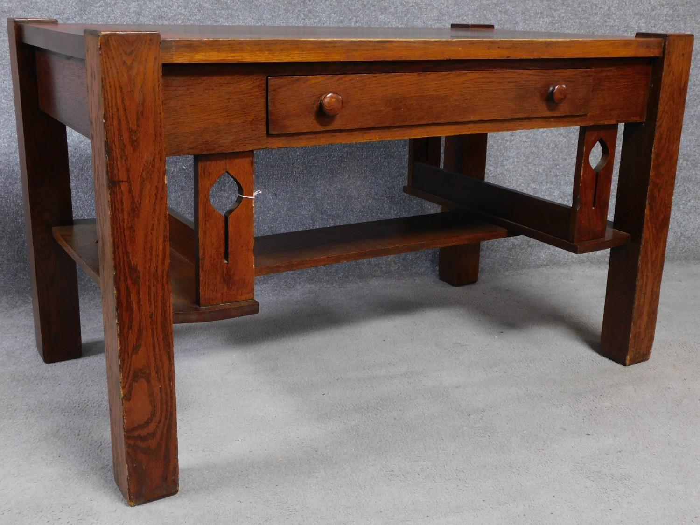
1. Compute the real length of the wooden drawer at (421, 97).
65cm
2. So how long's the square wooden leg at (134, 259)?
85cm
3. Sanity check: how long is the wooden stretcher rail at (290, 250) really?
96cm
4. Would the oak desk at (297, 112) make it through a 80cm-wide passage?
No
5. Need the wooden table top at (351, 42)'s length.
126cm
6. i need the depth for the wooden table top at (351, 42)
227cm
